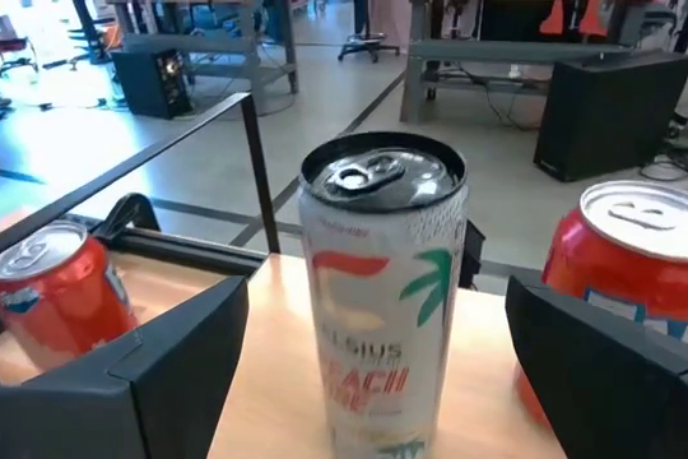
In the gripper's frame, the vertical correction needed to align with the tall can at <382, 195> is 0.02 m up.
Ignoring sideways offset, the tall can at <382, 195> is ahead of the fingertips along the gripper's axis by 0.02 m.
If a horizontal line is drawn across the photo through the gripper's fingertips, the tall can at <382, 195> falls above it.
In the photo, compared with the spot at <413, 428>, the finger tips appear higher.
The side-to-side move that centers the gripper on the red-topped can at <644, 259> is 0.10 m to the right.
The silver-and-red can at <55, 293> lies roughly 0.21 m from the fingertips.
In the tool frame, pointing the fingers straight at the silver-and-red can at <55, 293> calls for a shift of 0.17 m to the left and 0.06 m down.
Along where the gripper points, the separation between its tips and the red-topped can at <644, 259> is 0.04 m.
